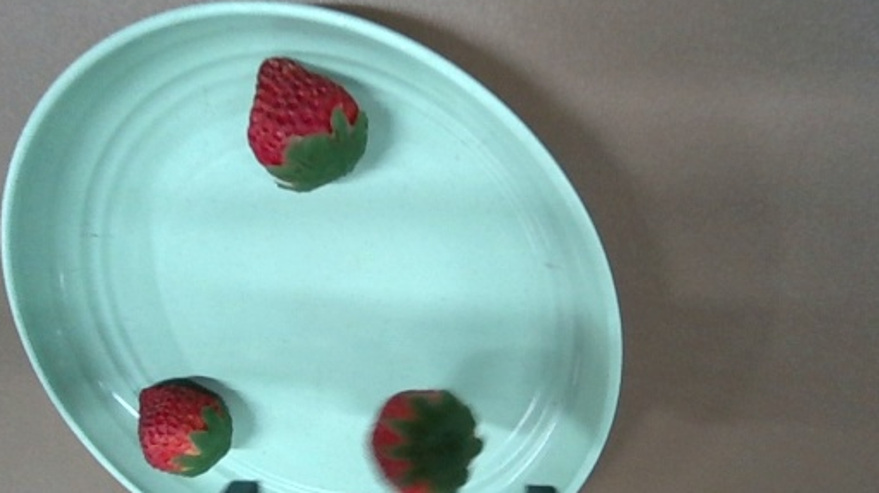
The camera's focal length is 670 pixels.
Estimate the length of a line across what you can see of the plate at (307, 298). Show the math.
Real size ≈ 19.4 cm
Opposite edges: (45, 93), (577, 492)
Size in the image = sqrt((577 - 45)^2 + (492 - 93)^2) = 665 px
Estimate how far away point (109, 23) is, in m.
0.202
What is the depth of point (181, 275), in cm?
23.1
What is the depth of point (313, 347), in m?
0.232
